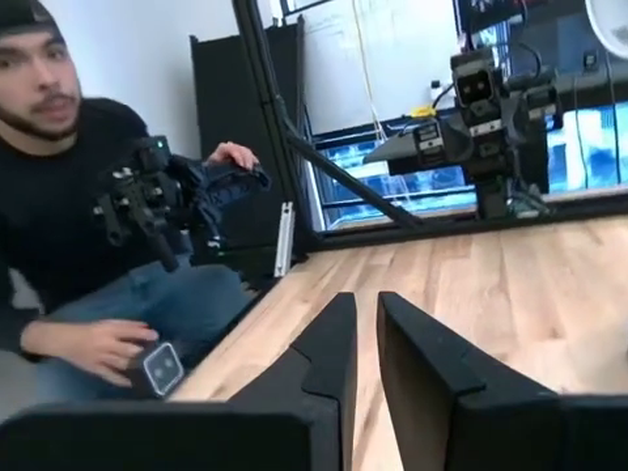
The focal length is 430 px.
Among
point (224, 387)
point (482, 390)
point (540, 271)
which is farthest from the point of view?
point (540, 271)

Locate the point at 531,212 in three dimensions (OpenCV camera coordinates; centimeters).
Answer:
(36.9, -3.9, 70.2)

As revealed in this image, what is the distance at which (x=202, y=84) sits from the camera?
298.6 cm

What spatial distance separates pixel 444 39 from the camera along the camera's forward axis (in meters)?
2.857

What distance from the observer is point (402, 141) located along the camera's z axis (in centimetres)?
121.9

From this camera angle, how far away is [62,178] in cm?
76.2

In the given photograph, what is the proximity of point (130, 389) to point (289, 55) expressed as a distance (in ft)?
9.537

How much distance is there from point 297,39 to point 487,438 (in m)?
3.273

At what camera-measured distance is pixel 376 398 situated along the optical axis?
0.382 m

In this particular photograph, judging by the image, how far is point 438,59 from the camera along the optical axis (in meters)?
2.918

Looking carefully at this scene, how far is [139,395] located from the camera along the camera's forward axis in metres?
0.456

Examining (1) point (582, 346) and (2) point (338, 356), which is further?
(1) point (582, 346)

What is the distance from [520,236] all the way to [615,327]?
0.964 ft

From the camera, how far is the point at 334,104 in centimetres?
330.1

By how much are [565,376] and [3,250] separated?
33.23 inches

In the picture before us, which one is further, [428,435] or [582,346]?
[582,346]

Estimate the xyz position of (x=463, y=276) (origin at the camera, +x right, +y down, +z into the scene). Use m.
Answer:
(0.207, 0.057, 0.577)
